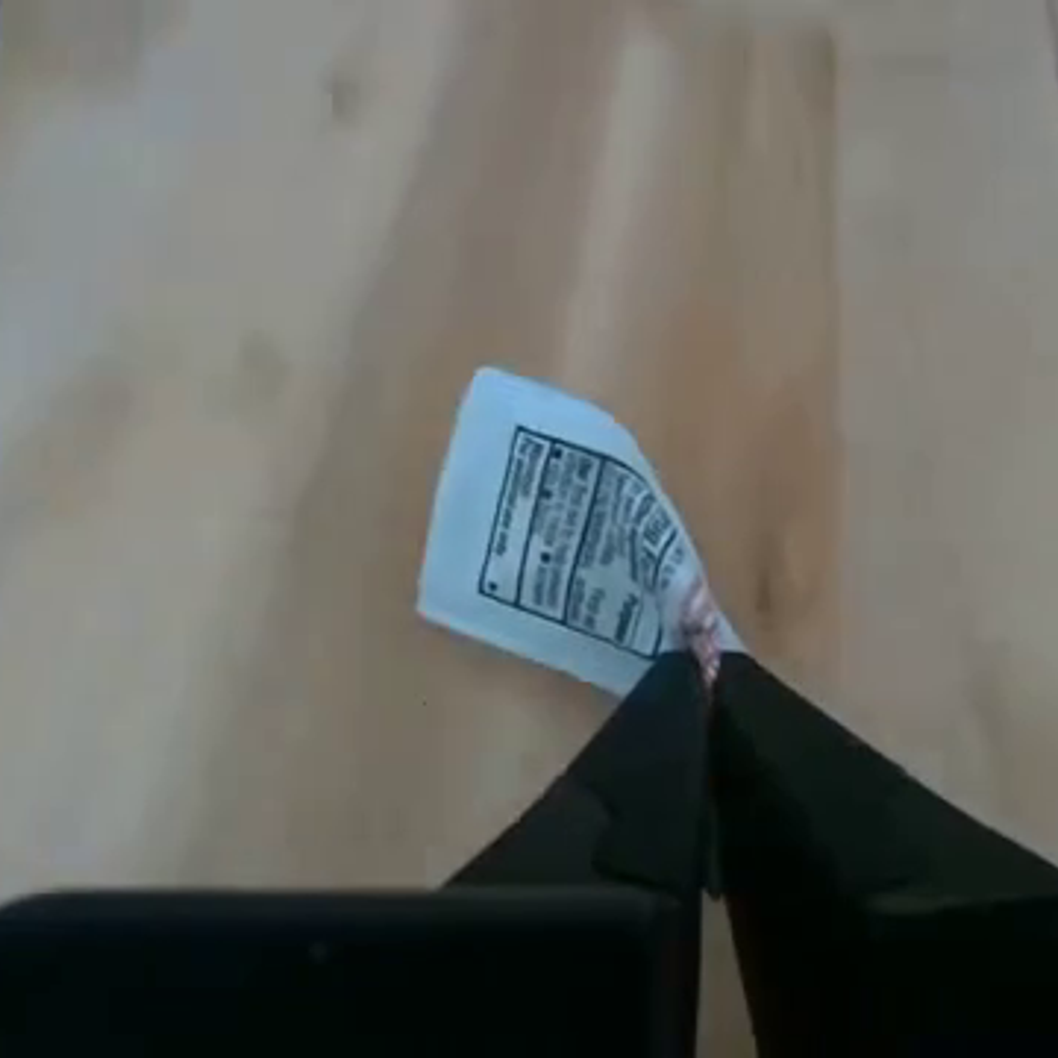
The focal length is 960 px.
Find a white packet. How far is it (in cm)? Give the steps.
Location: (559, 577)
Edge pixels: (440, 485), (700, 585)
Size in the image = √((700 - 440)² + (585 - 485)²) = 279 px
Real size ≈ 3.6 cm
Depth = focal length · real size / size in the image = 960 · 3.6 / 279 = 12.4 cm
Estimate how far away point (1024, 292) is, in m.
0.151
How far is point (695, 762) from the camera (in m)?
0.078
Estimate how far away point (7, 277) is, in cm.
16.8
